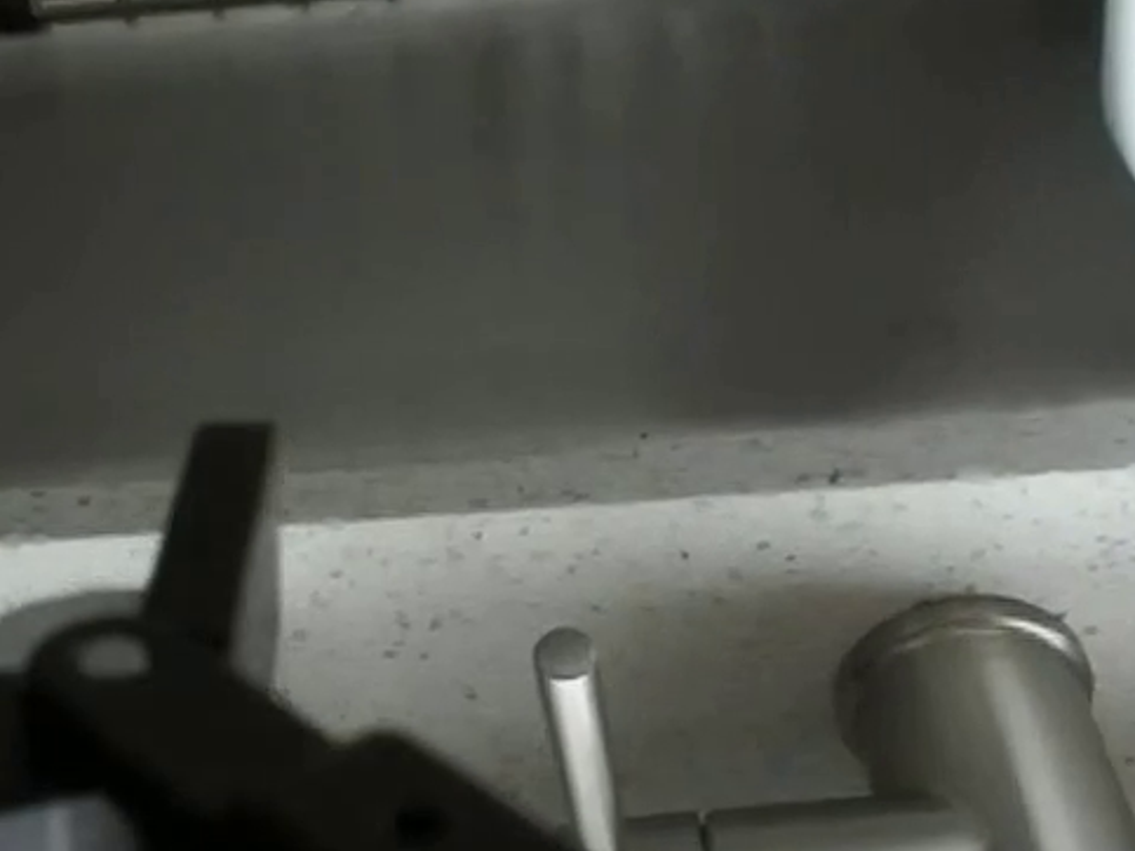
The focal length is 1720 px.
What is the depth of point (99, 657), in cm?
11.4
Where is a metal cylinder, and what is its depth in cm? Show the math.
Location: (966, 687)
Edge pixels: (871, 782), (1094, 715)
Span in the image = √((1094 − 871)² + (782 − 715)²) = 233 px
True span ≈ 4.5 cm
Distance from the camera = focal length × true span ÷ span in the image = 1720 × 4.5 ÷ 233 = 33.2 cm
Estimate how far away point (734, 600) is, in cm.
35.9
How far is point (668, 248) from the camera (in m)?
0.419
